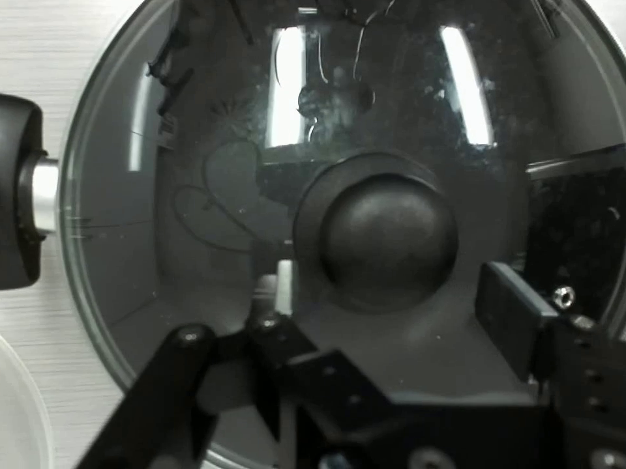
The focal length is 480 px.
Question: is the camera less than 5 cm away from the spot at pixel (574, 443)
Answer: nope

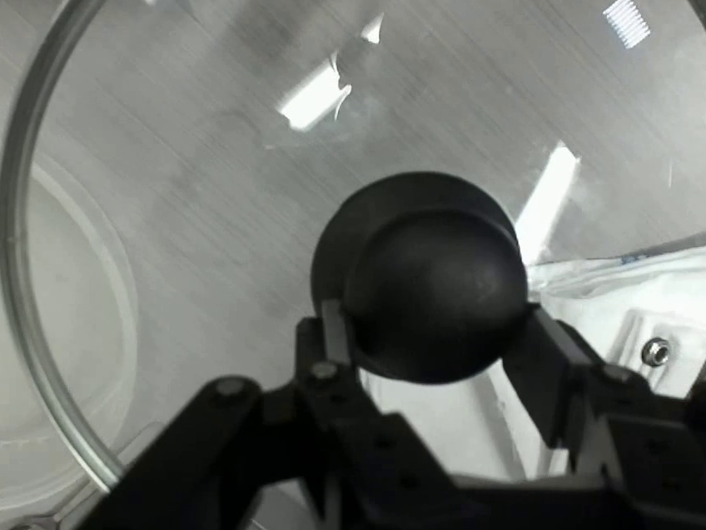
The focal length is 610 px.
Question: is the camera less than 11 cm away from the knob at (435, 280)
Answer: nope

